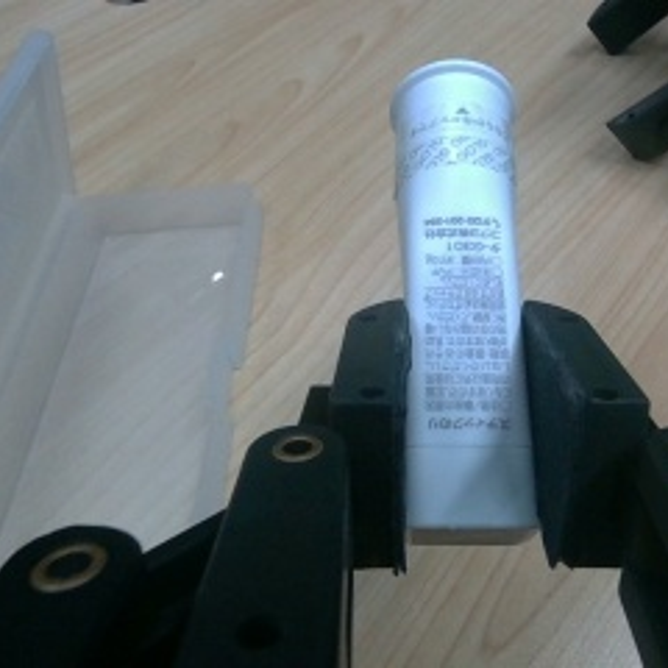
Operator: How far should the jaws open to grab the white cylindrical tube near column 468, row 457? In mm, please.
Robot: 19 millimeters
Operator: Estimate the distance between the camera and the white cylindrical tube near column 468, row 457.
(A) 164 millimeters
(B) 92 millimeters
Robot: B
